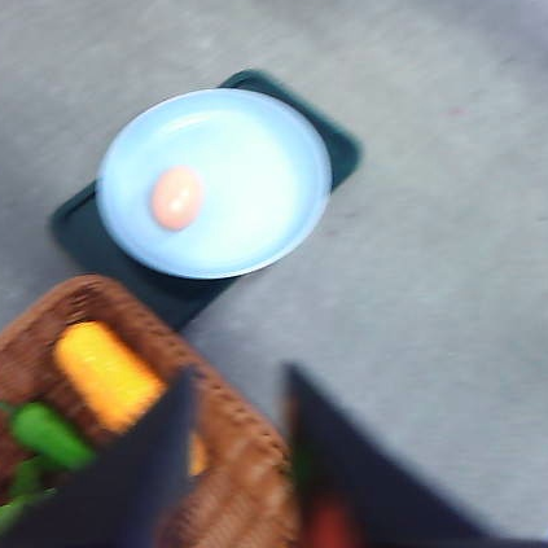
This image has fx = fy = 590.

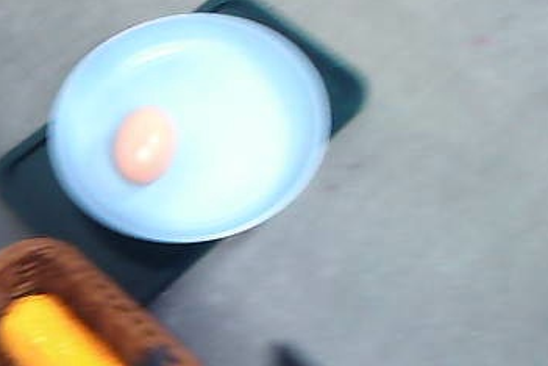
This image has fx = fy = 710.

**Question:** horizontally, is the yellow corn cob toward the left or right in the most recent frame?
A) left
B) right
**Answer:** A) left

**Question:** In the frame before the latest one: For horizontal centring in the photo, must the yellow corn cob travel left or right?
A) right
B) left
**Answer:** A) right

